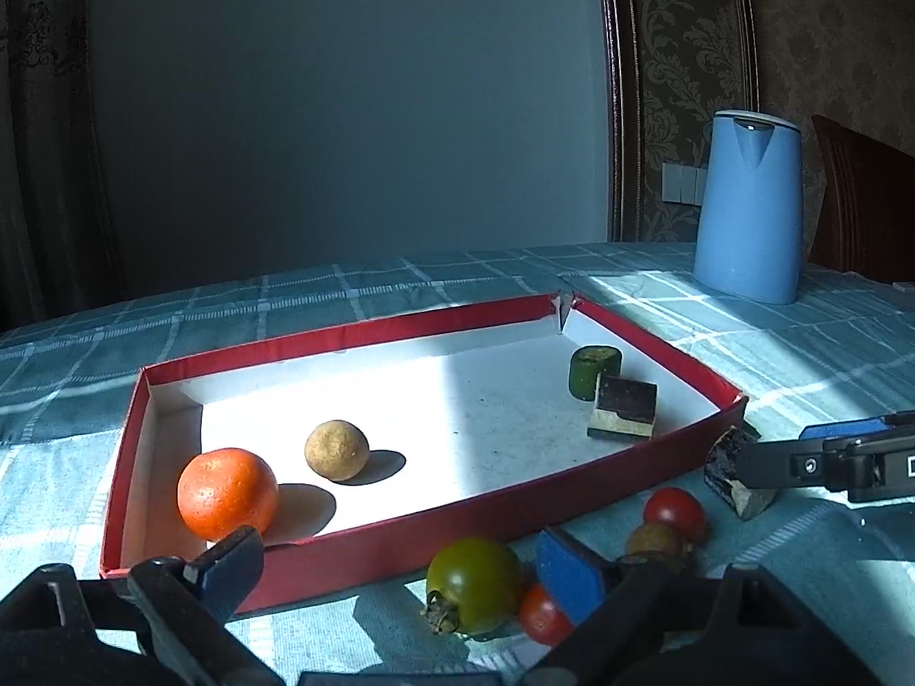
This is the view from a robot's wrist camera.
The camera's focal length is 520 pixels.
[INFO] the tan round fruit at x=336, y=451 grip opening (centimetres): 2.9
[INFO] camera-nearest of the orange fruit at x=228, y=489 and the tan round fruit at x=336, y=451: orange fruit
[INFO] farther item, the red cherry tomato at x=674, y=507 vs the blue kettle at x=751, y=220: blue kettle
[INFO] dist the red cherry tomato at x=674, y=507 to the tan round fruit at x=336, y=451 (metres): 0.152
